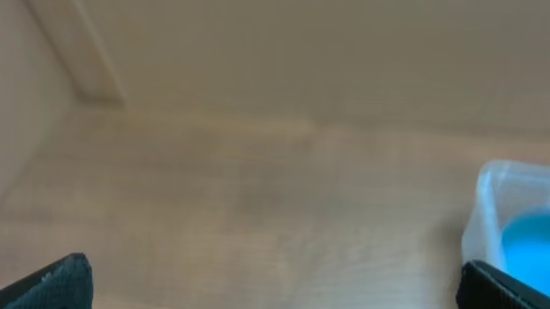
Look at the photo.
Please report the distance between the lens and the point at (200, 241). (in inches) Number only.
22.1
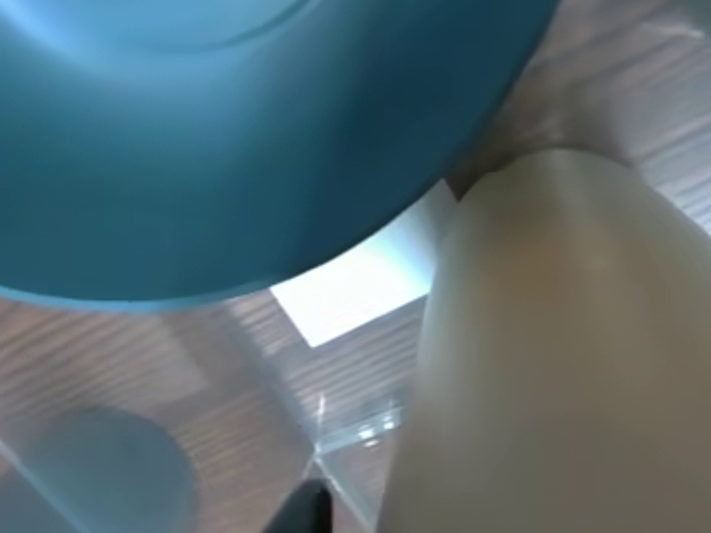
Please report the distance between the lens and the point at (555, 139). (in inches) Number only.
7.5
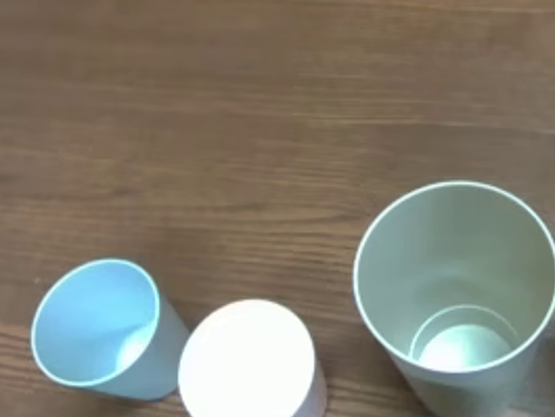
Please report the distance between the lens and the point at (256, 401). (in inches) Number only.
14.6
